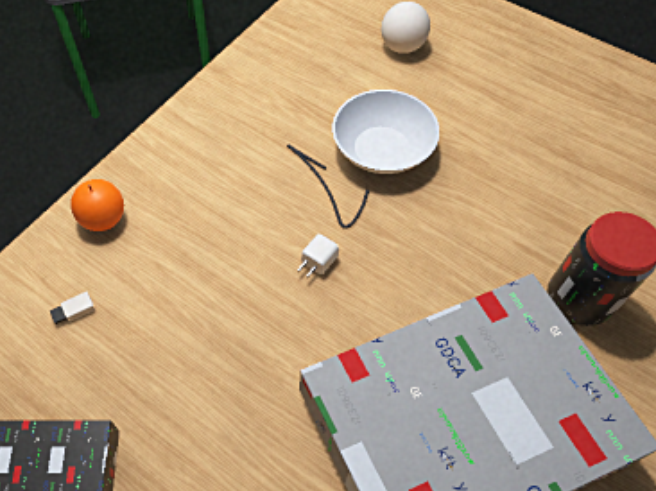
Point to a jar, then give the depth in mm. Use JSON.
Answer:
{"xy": [604, 267], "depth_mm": 680}

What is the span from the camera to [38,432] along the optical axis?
2.067ft

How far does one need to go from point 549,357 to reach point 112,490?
1.488ft

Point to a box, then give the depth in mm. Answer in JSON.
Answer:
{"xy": [470, 422], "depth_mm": 644}

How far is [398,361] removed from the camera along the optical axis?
673 millimetres

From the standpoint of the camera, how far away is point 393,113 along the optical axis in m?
0.904

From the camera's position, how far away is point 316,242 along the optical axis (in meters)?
0.780

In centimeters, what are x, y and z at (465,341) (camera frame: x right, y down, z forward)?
(13.6, 9.7, 68.9)

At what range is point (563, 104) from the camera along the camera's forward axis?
3.103 feet

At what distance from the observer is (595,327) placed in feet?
2.530

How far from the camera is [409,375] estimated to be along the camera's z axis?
0.666m

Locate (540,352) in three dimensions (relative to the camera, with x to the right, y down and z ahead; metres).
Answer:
(0.208, 0.106, 0.687)

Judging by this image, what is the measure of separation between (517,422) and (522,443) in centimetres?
2.0

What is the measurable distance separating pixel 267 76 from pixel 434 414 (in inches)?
21.20

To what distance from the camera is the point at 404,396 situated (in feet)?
2.145

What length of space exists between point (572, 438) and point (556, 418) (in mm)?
22

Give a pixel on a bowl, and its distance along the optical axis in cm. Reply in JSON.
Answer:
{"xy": [386, 131], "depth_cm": 90.4}
